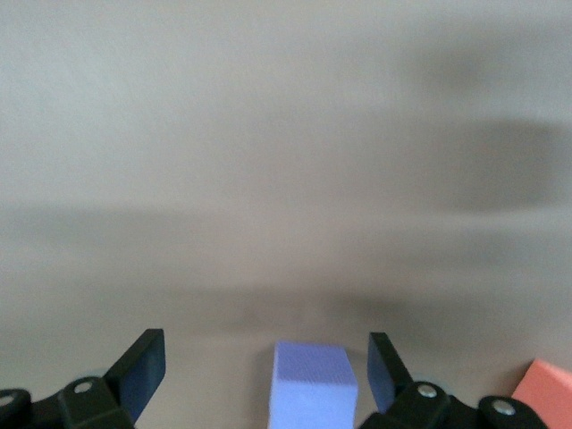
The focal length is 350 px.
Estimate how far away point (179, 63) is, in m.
0.256
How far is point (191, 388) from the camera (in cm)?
30.4
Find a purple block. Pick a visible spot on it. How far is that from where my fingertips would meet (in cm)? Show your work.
Where the fingertips would meet: pixel (267, 349), depth ≈ 16.4 cm
Purple block: pixel (313, 387), depth ≈ 23.8 cm
Ahead = object depth - fingertip depth = 23.8 - 16.4 = 7.4 cm
Right of the fingertips ≈ 2.7 cm
Down from the fingertips ≈ 5.5 cm
Total distance = √(ahead² + right² + down²) = √(7.4² + 2.7² + 5.5²) = 9.6 cm
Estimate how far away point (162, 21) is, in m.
0.251
